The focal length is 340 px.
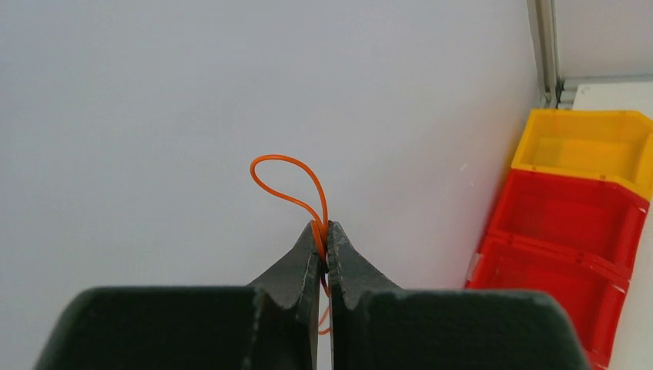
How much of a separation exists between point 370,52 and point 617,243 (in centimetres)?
47.5

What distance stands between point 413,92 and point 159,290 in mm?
314

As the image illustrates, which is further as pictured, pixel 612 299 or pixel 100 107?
pixel 612 299

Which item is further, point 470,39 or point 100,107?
point 470,39

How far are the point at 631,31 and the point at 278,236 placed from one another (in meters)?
0.673

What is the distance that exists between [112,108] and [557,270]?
0.599 m

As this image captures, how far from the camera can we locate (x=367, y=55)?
0.845 feet

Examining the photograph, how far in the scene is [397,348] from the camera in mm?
30

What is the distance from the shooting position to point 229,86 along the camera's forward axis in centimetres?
18.0

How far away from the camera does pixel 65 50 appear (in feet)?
0.424

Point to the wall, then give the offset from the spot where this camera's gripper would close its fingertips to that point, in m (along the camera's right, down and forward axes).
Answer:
[154, 116], offset (-0.082, -0.052, 0.007)

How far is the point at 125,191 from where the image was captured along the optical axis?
152mm

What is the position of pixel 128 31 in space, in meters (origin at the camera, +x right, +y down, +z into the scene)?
(-0.088, -0.068, 0.143)

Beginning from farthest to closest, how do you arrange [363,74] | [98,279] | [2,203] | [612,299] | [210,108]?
[612,299]
[363,74]
[210,108]
[98,279]
[2,203]

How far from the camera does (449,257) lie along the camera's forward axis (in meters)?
0.464

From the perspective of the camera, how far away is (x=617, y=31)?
0.544 meters

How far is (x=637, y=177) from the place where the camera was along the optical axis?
47.9 cm

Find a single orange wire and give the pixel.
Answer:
(277, 157)

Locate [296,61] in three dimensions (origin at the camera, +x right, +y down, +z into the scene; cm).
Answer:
(-2.2, -7.9, 20.9)
